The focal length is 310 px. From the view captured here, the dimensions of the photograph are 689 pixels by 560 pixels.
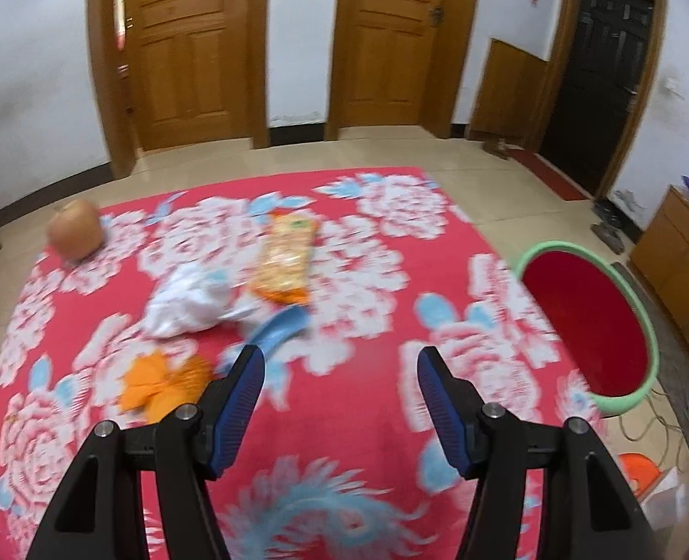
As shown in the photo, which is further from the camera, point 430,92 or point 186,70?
point 430,92

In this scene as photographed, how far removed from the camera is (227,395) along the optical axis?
0.083 m

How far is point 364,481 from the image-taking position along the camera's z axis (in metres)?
0.152

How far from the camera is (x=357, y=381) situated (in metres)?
0.199

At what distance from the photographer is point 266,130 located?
1586 millimetres

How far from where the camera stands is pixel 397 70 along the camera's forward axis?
177.3cm

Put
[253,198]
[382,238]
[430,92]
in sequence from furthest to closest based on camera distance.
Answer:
[430,92]
[253,198]
[382,238]

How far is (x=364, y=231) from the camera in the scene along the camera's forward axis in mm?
308

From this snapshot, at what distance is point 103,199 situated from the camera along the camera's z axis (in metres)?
1.248

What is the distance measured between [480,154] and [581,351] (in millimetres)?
1967

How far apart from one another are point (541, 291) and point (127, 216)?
1.894ft

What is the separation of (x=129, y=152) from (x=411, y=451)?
6.738 feet

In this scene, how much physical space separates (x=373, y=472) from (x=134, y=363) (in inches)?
6.83

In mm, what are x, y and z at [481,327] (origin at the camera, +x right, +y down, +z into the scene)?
(115, 40, 236)

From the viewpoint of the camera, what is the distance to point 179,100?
1448 mm

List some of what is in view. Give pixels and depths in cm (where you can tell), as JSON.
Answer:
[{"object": "red floral tablecloth", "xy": [358, 292], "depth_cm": 25.2}, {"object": "blue wrapper", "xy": [278, 331], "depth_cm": 21.2}, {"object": "long orange snack packet", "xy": [286, 259], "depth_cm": 24.4}, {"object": "apple", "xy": [75, 235]}, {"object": "orange wrapper", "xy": [165, 383], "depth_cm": 16.2}, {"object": "crumpled white tissue", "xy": [183, 304], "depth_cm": 18.4}]

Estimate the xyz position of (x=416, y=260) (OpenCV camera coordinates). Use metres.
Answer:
(0.068, -0.018, 0.286)
